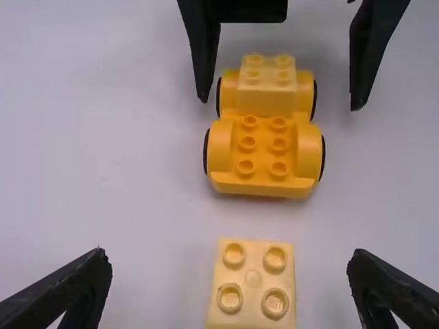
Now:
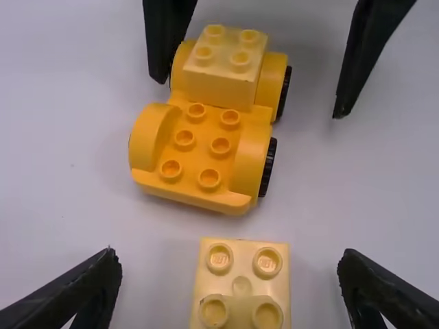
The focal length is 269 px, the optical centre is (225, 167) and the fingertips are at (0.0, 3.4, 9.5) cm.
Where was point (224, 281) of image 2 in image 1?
[238, 274]
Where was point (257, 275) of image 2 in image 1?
[267, 269]
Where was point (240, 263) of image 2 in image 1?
[252, 259]
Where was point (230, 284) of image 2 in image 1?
[244, 276]
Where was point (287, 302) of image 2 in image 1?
[293, 293]
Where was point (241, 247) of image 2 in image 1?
[253, 245]
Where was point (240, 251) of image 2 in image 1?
[251, 249]
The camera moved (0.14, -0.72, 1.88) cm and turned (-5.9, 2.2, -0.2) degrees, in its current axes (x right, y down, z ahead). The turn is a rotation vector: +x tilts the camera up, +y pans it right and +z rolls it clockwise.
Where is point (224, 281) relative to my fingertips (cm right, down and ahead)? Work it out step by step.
Match in image 1: (238, 274)
Lens distortion: small
Without the rotation = (238, 274) rotated by (5.9, -2.2, 0.2) degrees = (227, 243)
Shift in y = 243 - 281 = -38 px
Pixels from centre = 243 - 167 = 76 px
Depth = (focal length * move down - pixels from centre * move ahead) / shift = (269 * (-0.72) - 76 * 1.88) / (-38) = (-193.68 - 142.88) / (-38) = -336.56 / (-38) = 8.9 cm
Right of the camera = (x - centre x) * depth / focal length = (224 - 225) * 8.9 / 269 = 0.0 cm
Down from the camera = (y - centre y) * depth / focal length = (281 - 167) * 8.9 / 269 = 3.8 cm
From the fingertips = (right, down, depth) - fingertips = (0.0, 3.8, 8.9) - (0.0, 3.4, 9.5) = (0.0, 0.4, -0.6) cm
Between the fingers? yes
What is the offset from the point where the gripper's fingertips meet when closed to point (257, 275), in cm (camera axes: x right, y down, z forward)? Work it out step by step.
Match in image 1: (267, 269)
Lens distortion: small
Without the rotation = (267, 269) rotated by (5.9, -2.2, 0.2) degrees = (255, 238)
Shift in y = 238 - 275 = -37 px
Pixels from centre = 238 - 167 = 71 px
Depth = (focal length * move down - pixels from centre * move ahead) / shift = (269 * (-0.72) - 71 * 1.88) / (-37) = (-193.68 - 133.48) / (-37) = -327.16 / (-37) = 8.8 cm
Right of the camera = (x - centre x) * depth / focal length = (257 - 225) * 8.8 / 269 = 1.0 cm
Down from the camera = (y - centre y) * depth / focal length = (275 - 167) * 8.8 / 269 = 3.5 cm
From the fingertips = (right, down, depth) - fingertips = (1.0, 3.5, 8.8) - (0.0, 3.4, 9.5) = (1.0, 0.1, -0.7) cm
Between the fingers? yes
